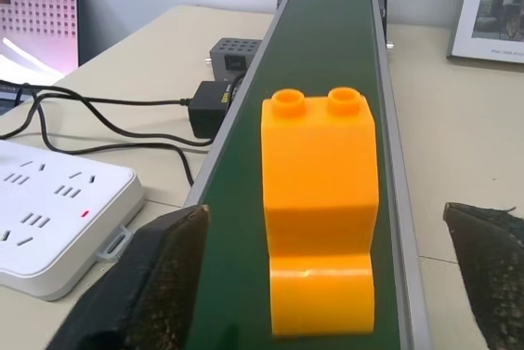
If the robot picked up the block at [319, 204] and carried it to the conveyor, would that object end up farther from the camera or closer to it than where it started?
farther
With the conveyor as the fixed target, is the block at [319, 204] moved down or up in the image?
up
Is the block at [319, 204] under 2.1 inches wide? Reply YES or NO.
YES
